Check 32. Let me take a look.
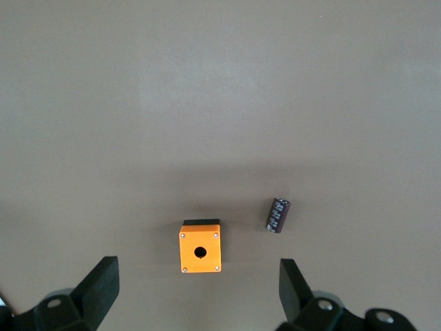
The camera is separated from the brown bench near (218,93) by 50 cm.
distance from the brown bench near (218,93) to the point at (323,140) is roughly 22 cm
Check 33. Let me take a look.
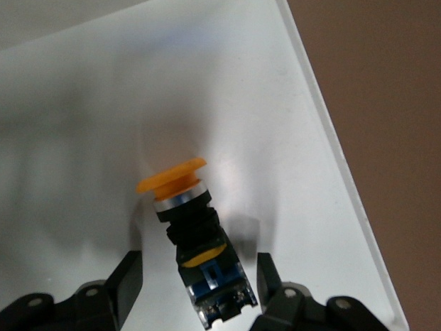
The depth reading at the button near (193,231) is 13 cm.
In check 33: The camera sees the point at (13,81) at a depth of 15 cm.
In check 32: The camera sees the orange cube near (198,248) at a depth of 49 cm.
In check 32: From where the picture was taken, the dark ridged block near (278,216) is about 51 cm away.
